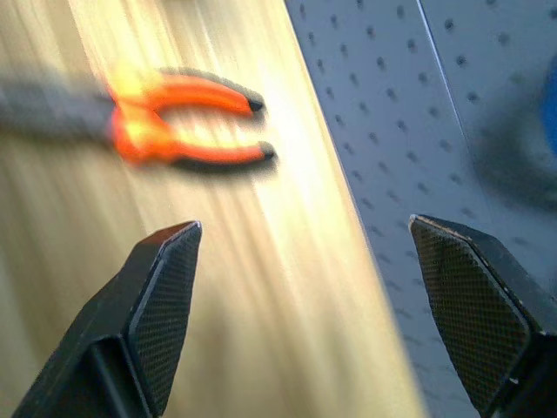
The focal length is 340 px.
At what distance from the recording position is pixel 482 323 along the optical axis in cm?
6.9

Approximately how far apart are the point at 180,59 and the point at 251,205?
0.102 m

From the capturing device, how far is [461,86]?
8.64 inches

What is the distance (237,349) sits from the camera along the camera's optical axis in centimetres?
19.2

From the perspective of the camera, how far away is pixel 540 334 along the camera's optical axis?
5.8cm

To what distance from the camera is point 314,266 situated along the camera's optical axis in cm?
25.0

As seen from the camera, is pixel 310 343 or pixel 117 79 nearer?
pixel 117 79

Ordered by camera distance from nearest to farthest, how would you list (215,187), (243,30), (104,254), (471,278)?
(471,278), (104,254), (215,187), (243,30)

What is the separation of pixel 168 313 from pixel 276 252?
0.157 meters

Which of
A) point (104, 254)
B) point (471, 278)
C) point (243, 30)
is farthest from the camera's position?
point (243, 30)

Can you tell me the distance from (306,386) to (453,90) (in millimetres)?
215

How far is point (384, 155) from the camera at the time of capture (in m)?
0.272

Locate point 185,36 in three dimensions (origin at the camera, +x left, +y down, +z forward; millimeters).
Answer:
(58, -111, 223)

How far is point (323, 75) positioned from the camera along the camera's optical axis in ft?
0.953

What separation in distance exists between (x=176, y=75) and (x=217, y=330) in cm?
15.2

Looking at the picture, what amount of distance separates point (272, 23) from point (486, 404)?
0.293 m

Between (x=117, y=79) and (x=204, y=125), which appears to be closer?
(x=117, y=79)

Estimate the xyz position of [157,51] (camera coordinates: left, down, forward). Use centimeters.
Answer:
(7.0, -9.3, 20.6)

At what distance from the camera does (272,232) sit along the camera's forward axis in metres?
0.231

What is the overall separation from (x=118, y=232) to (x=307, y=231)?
0.132 meters

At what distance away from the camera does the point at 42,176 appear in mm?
150

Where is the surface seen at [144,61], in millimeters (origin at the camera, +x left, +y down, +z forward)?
(75, -84, 197)

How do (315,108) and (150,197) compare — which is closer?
(150,197)
